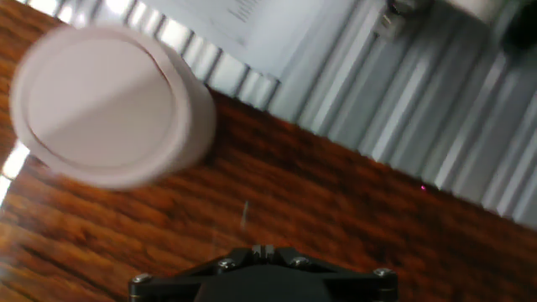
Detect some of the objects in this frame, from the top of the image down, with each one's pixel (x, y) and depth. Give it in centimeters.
1. ribbed silver metal panel: [439, 103], 44.1 cm
2. white round container: [114, 107], 28.8 cm

